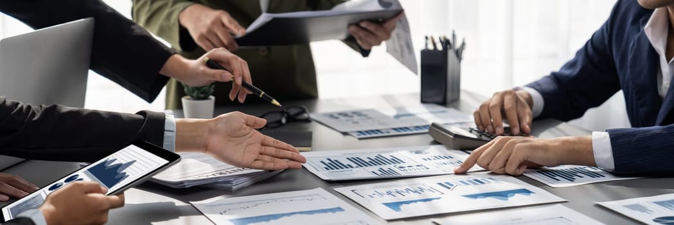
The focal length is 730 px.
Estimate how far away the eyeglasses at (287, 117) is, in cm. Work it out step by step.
Endpoints: (261, 118), (306, 108)
Real size ≈ 11.9 cm
Apparent size = √((306 - 261)² + (118 - 108)²) = 46 px
Distance = focal length · real size / apparent size = 730 · 11.9 / 46 = 188.8 cm
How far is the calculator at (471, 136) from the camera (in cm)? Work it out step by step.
Endpoints: (428, 131), (514, 135)
Real size ≈ 18.8 cm
Apparent size = √((514 - 428)² + (135 - 131)²) = 86 px
Distance = focal length · real size / apparent size = 730 · 18.8 / 86 = 159.6 cm
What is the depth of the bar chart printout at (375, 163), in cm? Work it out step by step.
Endpoints: (303, 165), (468, 156)
Real size ≈ 32.7 cm
Apparent size = √((468 - 303)² + (165 - 156)²) = 165 px
Distance = focal length · real size / apparent size = 730 · 32.7 / 165 = 144.7 cm
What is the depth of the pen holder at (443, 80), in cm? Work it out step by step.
Endpoints: (440, 50), (440, 105)
Real size ≈ 15.7 cm
Apparent size = 105 - 50 = 55 px
Distance = focal length · real size / apparent size = 730 · 15.7 / 55 = 208.4 cm
